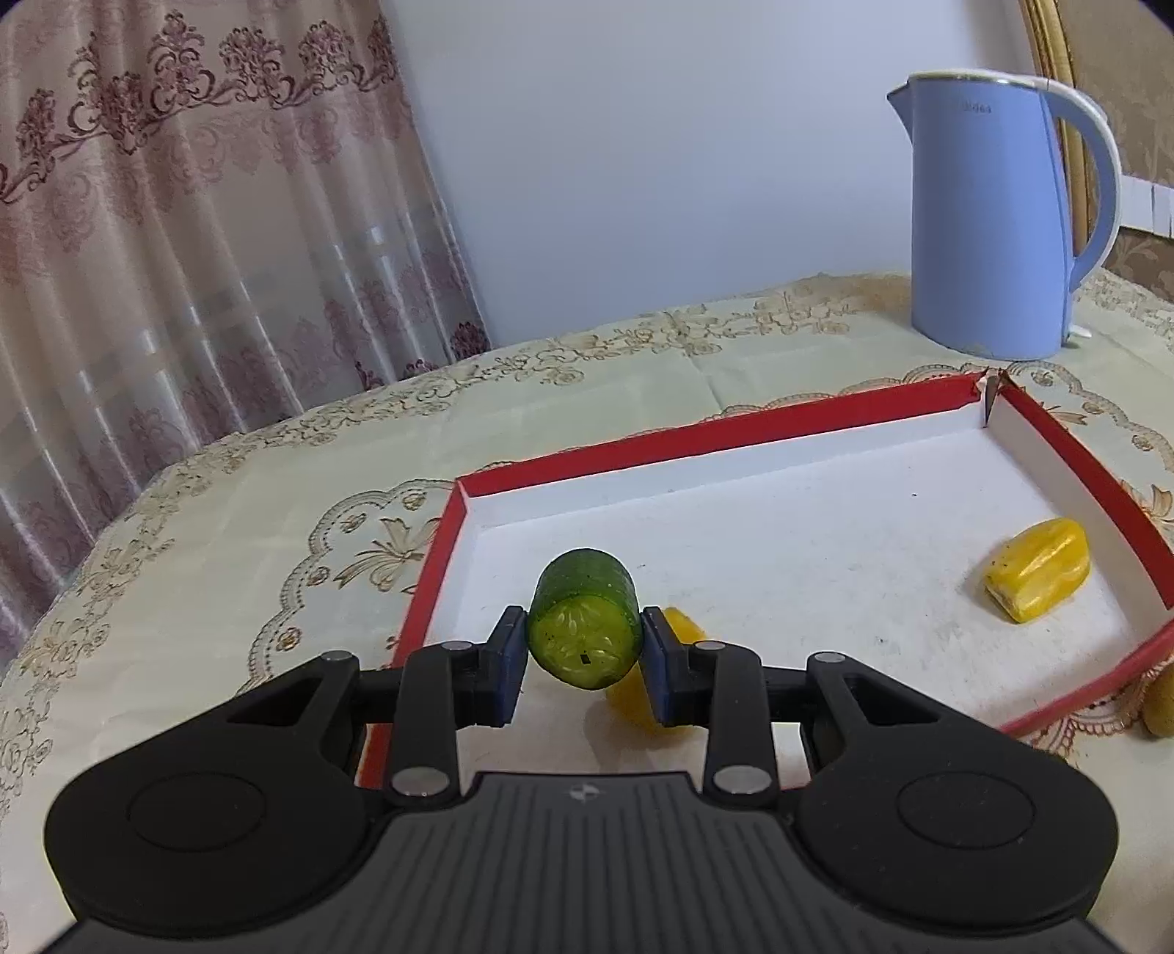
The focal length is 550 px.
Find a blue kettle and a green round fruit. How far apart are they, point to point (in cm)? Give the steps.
Blue kettle: at (996, 273), depth ≈ 30.3 cm
Green round fruit: at (585, 610), depth ≈ 12.5 cm
Difference in the image plane ≈ 36.4 cm
Depth difference = 30.3 - 12.5 = 17.8 cm
Distance = sqrt(difference in the image plane^2 + depth difference^2) = sqrt(36.4^2 + 17.8^2) = 40.5 cm
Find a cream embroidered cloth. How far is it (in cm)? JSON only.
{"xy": [283, 544], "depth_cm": 34.8}
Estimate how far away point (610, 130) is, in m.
0.911
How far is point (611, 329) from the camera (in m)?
0.524
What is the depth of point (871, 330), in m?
0.407
